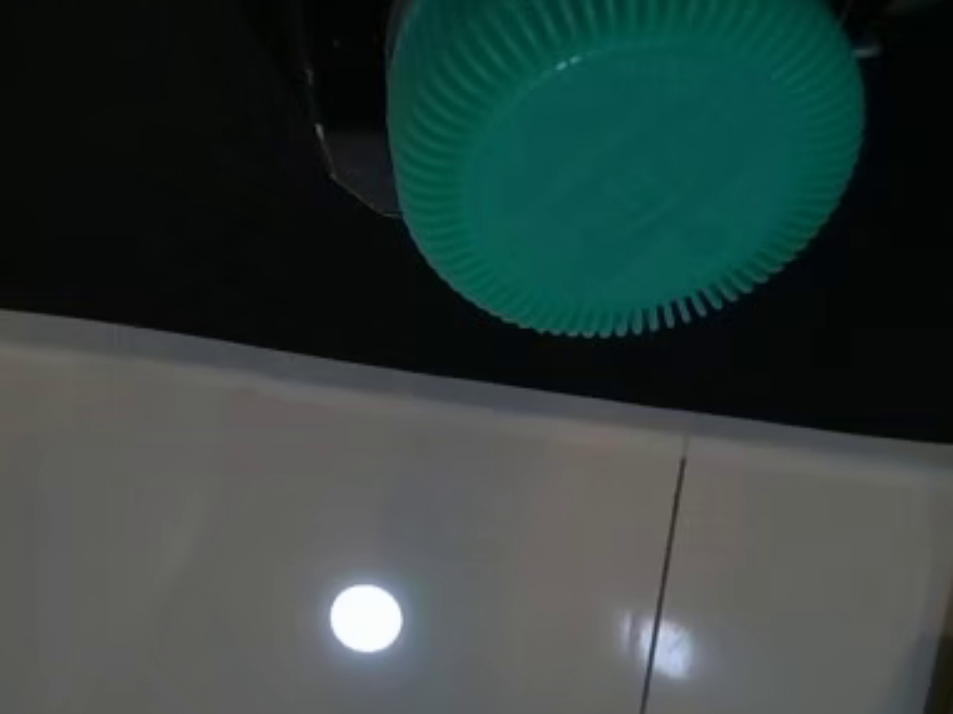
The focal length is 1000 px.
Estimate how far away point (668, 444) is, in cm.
48.3
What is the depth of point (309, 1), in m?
0.071
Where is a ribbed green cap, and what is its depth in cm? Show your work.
Position in the image: (628, 88)
Opposite edges: (392, 135), (851, 58)
Apparent span = √((851 − 392)² + (135 − 58)²) = 465 px
Physical span ≈ 3.1 cm
Depth = focal length × physical span / apparent span = 1000 × 3.1 / 465 = 6.7 cm
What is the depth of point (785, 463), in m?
0.490
